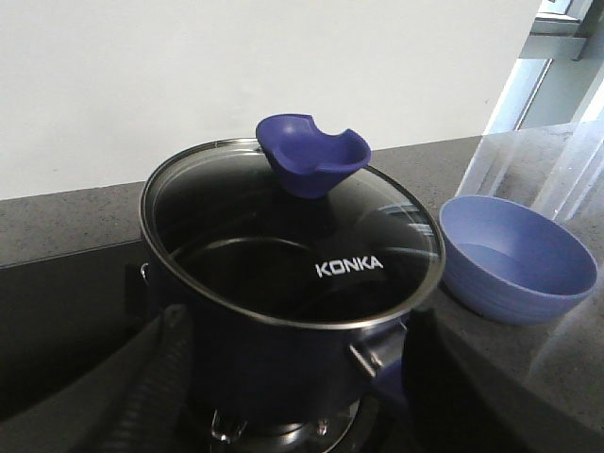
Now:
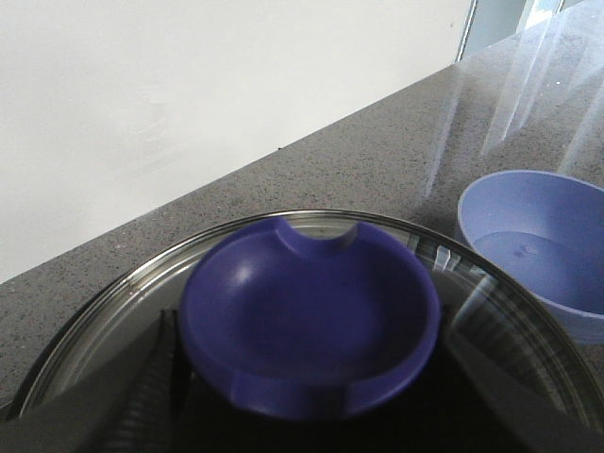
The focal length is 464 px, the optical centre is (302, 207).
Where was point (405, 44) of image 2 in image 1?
[442, 105]
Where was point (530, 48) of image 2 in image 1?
[556, 139]
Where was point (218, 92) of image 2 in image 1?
[289, 97]
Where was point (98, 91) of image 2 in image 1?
[212, 71]
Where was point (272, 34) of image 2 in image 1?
[337, 66]
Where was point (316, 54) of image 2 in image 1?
[368, 91]
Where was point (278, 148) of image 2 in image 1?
hidden
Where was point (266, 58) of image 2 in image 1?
[329, 83]
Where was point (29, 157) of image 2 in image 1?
[157, 102]
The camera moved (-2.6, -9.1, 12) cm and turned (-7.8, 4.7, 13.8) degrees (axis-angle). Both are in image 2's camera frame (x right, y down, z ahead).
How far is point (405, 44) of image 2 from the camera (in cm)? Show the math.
Match in image 1: (442, 105)
Lens distortion: small
Without the rotation = (442, 105) rotated by (7.8, -4.7, -13.8) degrees = (370, 12)
Shift in x = 370 - 405 = -35 px
Pixels from centre = 370 - 302 = 68 px
Depth = (focal length * move right - pixels from centre * move ahead) / shift = (464 * (-2.6) - 68 * 12) / (-35) = (-1206.4 - 816) / (-35) = -2022.4 / (-35) = 57.8 cm
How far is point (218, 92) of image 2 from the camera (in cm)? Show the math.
Match in image 1: (289, 97)
Lens distortion: small
Without the rotation = (289, 97) rotated by (7.8, -4.7, -13.8) degrees = (215, 38)
Shift in y = 38 - 92 = -54 px
Pixels from centre = 38 - 207 = -169 px
Depth = (focal length * move down - pixels from centre * move ahead) / shift = (464 * (-9.1) - (-169) * 12) / (-54) = (-4222.4 - (-2028)) / (-54) = -2194.4 / (-54) = 40.6 cm
